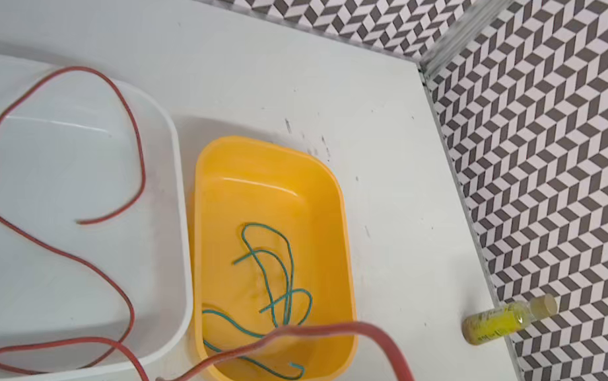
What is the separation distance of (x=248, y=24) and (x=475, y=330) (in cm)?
53.3

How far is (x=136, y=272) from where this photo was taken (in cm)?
46.9

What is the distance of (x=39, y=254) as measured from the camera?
44.4 centimetres

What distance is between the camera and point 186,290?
41.3cm

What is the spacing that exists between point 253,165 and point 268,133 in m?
0.086

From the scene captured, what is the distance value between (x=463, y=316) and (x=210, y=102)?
1.492 feet

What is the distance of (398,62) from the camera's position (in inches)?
33.18

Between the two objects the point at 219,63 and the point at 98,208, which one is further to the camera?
the point at 219,63

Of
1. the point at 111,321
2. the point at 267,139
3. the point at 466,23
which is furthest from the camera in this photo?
the point at 466,23

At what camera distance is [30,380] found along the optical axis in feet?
1.239

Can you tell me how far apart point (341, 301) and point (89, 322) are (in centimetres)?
23.4

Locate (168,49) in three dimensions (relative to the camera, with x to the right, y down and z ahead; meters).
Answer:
(-0.153, -0.158, 0.611)

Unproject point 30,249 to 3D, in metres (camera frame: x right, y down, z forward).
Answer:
(-0.223, 0.050, 0.443)

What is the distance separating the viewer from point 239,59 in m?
0.655

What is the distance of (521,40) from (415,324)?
47.3 cm

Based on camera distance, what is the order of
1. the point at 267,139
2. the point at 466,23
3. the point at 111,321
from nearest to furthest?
the point at 111,321, the point at 267,139, the point at 466,23

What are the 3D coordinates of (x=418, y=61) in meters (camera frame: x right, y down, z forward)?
(0.234, -0.235, 0.860)

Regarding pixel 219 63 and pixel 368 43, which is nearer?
pixel 219 63

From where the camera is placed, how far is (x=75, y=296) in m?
0.442

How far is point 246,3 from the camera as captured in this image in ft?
2.265

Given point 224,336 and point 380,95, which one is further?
point 380,95

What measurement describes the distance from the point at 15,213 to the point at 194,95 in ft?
0.728

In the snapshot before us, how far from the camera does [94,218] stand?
477 mm
